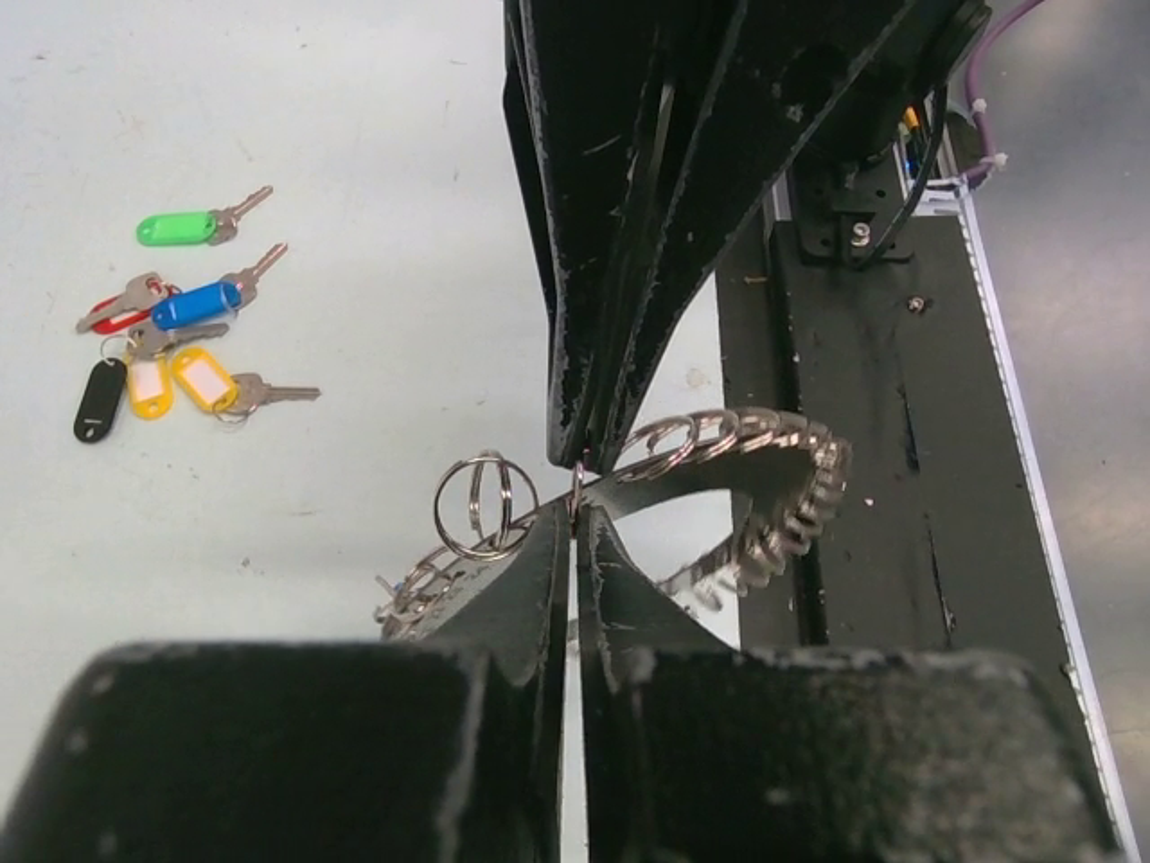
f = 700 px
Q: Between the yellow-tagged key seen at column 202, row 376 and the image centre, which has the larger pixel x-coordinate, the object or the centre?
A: the centre
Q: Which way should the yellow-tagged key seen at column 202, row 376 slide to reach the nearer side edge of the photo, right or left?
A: left
